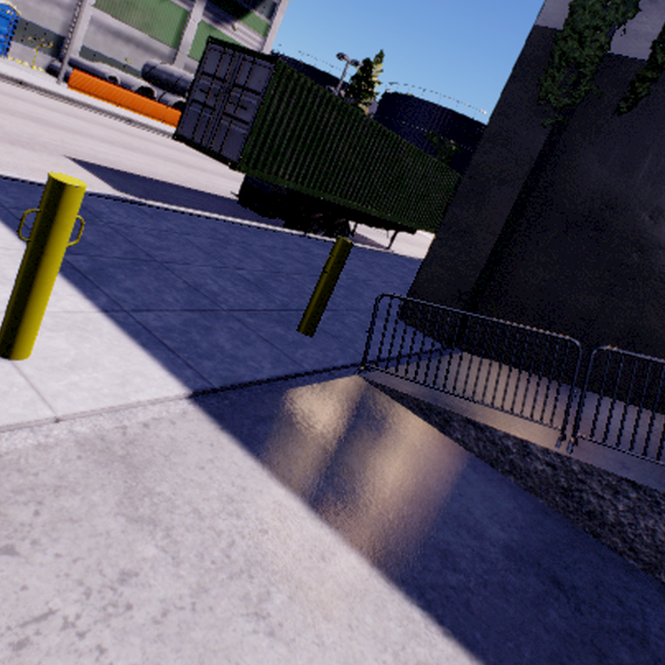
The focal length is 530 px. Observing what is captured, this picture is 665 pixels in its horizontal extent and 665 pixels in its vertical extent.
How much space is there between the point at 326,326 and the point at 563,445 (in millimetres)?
3015

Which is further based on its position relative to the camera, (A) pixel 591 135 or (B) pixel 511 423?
(A) pixel 591 135

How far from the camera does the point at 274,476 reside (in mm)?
3498

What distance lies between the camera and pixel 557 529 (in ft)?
14.7

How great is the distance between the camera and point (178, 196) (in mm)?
12186

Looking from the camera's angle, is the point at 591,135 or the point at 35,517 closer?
the point at 35,517

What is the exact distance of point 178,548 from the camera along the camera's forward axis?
2665mm

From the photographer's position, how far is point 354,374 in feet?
18.8

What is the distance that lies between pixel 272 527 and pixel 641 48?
801 centimetres

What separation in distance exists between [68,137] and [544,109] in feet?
39.5

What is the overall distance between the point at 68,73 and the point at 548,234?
1310 inches

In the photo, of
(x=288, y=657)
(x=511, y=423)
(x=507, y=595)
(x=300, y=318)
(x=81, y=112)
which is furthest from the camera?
(x=81, y=112)

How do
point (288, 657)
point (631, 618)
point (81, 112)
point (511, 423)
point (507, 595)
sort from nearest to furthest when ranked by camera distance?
point (288, 657) < point (507, 595) < point (631, 618) < point (511, 423) < point (81, 112)

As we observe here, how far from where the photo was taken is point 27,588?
2183mm

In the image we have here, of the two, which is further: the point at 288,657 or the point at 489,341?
the point at 489,341

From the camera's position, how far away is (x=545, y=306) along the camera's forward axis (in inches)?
314

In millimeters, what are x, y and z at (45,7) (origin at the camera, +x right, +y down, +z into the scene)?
(-17746, -20096, 30175)

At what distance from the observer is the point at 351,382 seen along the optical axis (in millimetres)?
5475

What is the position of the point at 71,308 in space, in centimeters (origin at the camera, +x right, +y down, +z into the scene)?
(-213, -22, 430)

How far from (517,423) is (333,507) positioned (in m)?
2.56

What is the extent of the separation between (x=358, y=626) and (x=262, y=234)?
8.80 metres

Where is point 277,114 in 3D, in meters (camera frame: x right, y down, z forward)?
(-1.17, -4.65, 10.66)

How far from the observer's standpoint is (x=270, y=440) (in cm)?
386
